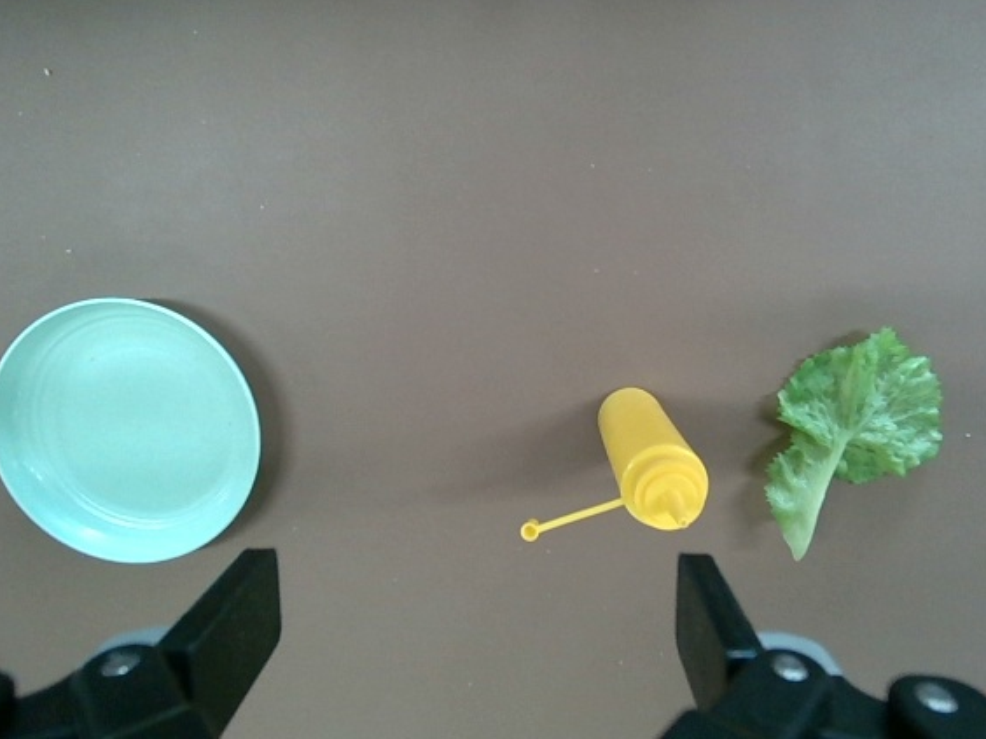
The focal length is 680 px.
Which side of the green lettuce leaf is the inner side, facing the yellow squeeze bottle located at (x=658, y=469), in the image, right or left?
=> Left.
After a left-right flip of the image, is the green lettuce leaf to the left or right of the yellow squeeze bottle located at (x=658, y=469)?
=> Left.
